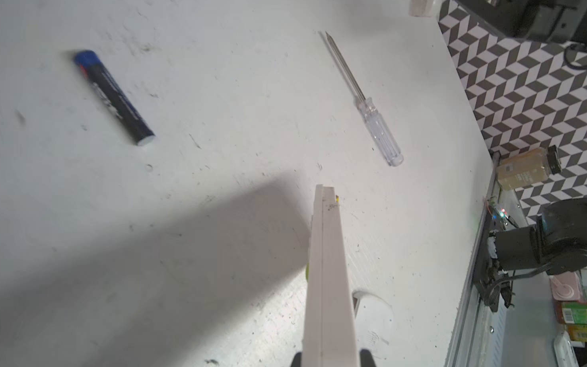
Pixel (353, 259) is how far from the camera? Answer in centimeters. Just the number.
22

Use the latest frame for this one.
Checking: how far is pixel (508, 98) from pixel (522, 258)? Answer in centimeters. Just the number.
37

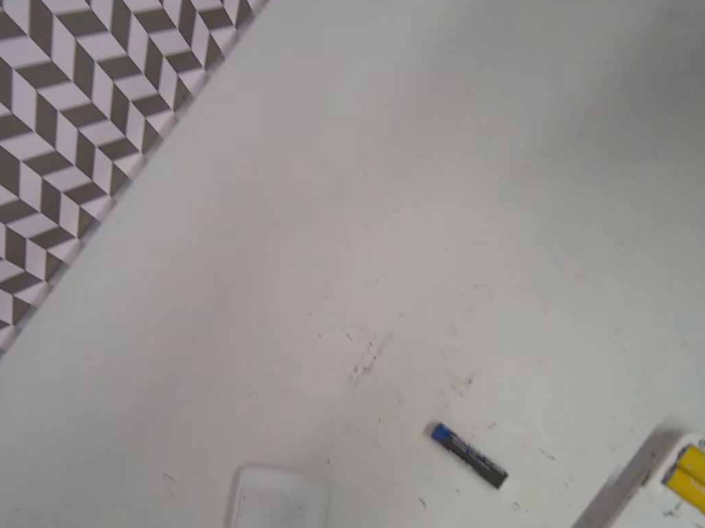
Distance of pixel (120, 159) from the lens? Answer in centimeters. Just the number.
43

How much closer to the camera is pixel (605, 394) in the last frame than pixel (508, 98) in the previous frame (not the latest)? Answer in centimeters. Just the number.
33

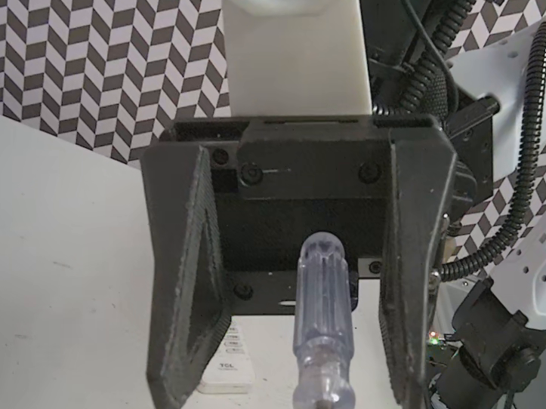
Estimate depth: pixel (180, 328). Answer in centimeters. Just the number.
13

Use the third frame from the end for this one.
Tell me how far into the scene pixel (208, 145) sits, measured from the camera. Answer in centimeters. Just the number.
17

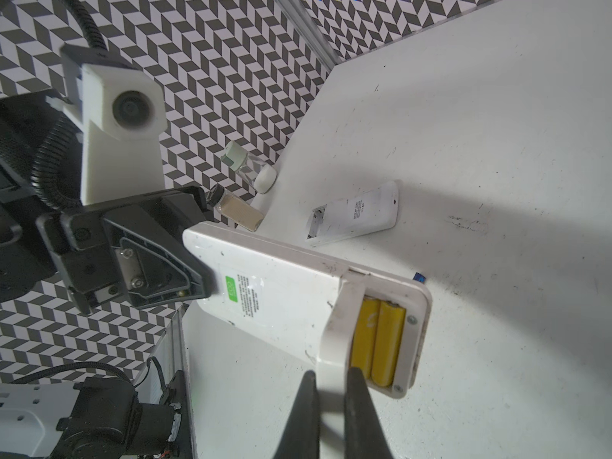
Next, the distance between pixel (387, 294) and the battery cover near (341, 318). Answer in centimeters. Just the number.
2

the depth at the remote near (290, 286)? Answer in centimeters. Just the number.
11

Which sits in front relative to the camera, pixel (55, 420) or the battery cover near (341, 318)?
battery cover near (341, 318)

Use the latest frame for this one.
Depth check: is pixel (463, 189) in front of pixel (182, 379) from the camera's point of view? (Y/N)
Y.

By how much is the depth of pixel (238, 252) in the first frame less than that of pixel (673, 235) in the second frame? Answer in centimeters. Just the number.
10

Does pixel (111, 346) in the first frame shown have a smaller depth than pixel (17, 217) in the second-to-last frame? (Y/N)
Y.

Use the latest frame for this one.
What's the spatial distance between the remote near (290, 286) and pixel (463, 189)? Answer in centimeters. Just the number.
21

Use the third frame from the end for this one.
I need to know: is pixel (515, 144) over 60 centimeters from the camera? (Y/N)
N.

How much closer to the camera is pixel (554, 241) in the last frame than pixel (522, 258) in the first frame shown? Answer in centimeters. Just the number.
20

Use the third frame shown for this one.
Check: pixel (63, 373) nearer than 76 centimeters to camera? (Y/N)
Y.

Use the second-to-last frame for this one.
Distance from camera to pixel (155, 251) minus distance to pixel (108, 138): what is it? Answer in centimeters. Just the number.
-64

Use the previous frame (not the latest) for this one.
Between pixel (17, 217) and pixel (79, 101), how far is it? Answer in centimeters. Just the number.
26

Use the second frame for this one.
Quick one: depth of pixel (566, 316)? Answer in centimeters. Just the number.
26

